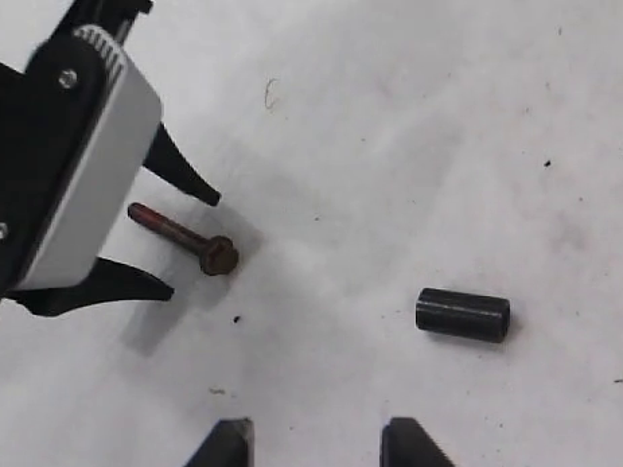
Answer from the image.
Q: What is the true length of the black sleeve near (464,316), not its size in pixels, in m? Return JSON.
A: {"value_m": 0.036}
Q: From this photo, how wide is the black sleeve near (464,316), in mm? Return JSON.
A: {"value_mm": 17}
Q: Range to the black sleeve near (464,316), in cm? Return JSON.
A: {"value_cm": 25.6}
